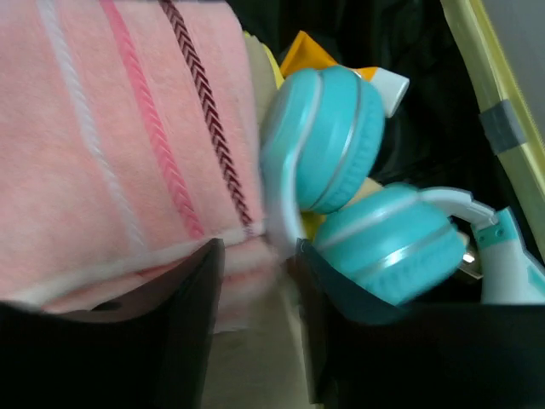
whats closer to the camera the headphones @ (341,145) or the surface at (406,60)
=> headphones @ (341,145)
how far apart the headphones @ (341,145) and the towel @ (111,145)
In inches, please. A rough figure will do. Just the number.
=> 4
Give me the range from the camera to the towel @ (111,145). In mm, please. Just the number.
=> 150
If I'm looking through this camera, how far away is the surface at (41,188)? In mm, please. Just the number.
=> 139
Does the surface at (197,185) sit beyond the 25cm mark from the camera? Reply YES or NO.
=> NO
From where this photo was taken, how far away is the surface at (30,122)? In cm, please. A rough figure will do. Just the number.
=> 14
